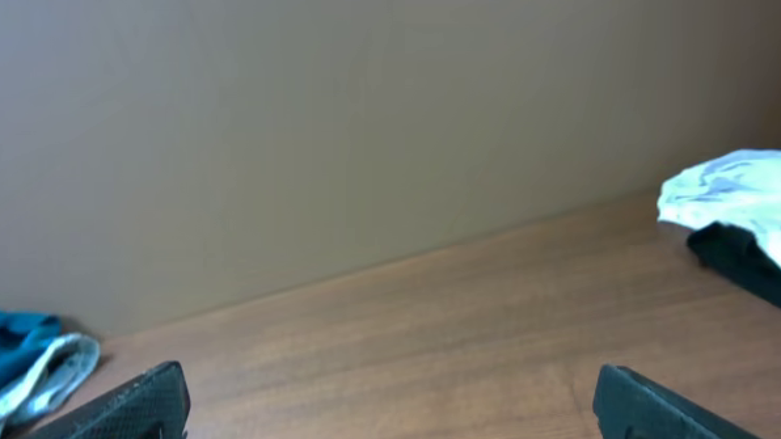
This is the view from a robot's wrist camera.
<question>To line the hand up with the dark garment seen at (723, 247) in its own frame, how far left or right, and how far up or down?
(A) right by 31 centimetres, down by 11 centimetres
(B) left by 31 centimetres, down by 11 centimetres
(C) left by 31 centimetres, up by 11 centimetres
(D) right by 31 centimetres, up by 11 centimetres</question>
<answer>(A)</answer>
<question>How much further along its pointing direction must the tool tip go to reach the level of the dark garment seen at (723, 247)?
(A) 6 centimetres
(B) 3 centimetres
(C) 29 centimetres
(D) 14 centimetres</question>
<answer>(C)</answer>
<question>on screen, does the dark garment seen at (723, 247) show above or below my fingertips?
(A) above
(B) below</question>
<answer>(A)</answer>
